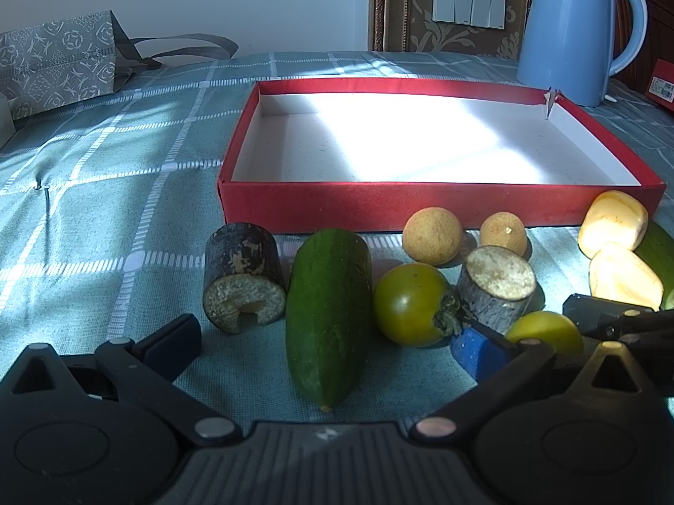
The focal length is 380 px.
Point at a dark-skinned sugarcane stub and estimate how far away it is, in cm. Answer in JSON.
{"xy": [244, 281], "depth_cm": 14.0}
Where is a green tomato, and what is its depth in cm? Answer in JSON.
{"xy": [411, 304], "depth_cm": 13.2}
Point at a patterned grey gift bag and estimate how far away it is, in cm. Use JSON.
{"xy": [44, 61], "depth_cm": 36.7}
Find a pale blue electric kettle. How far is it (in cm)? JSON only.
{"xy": [573, 28], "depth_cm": 39.9}
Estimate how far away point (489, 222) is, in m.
0.184
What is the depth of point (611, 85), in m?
0.595
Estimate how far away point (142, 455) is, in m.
0.049
